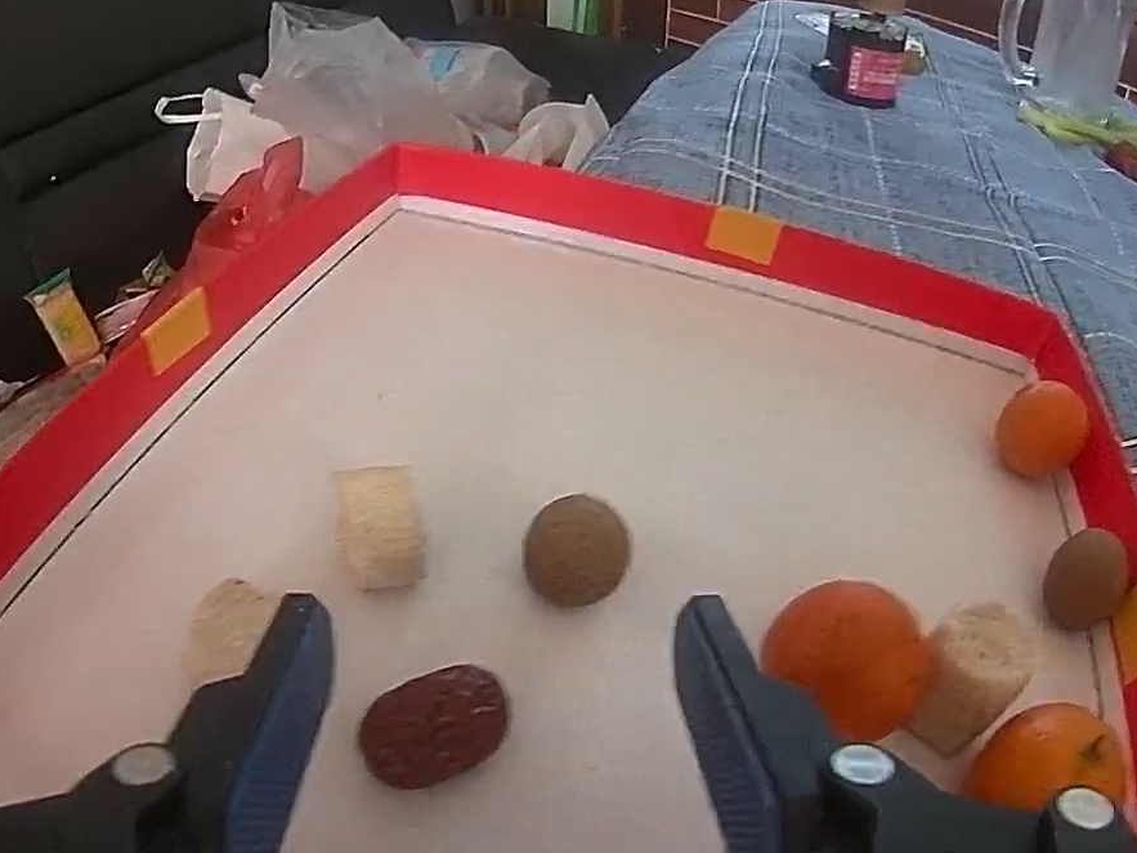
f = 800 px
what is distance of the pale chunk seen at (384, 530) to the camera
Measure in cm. 15.7 centimetres
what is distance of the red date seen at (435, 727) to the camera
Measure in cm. 12.6 centimetres
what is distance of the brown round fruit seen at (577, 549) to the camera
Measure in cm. 15.7 centimetres
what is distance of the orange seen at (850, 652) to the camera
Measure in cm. 12.7 centimetres
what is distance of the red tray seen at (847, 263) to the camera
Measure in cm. 25.9 centimetres
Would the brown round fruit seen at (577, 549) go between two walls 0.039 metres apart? Yes
